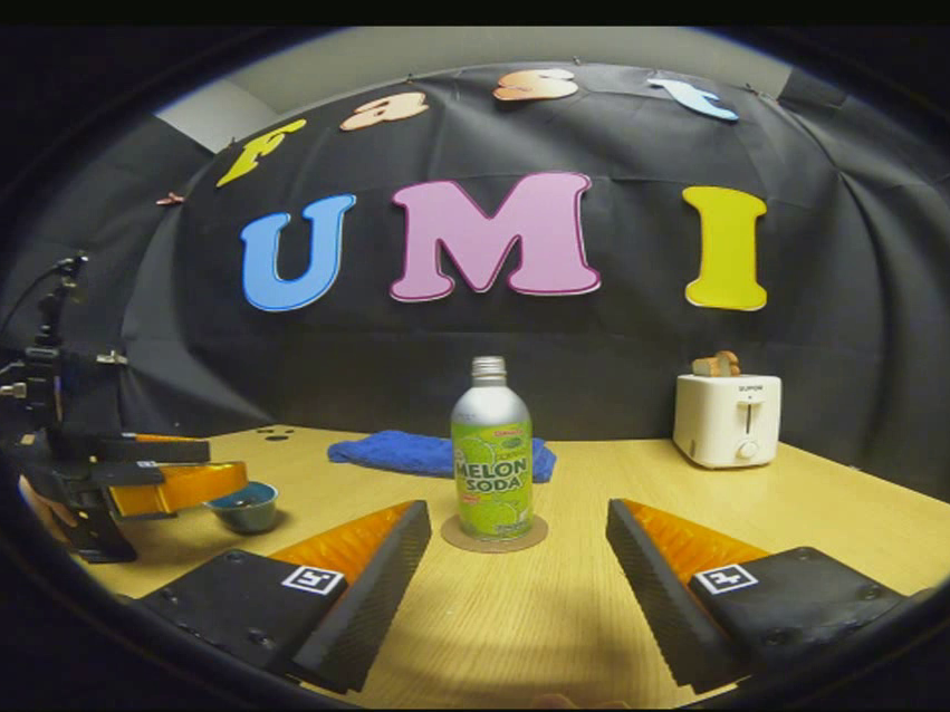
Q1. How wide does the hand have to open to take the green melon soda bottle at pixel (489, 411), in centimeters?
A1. 6.6 centimeters

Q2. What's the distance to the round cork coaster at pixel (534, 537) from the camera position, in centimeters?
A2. 30.8 centimeters

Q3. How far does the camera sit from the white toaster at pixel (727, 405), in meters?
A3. 0.461 meters

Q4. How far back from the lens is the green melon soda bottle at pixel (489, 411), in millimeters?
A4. 282 millimeters

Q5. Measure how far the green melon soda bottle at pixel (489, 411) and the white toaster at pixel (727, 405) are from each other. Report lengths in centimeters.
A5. 37.6 centimeters

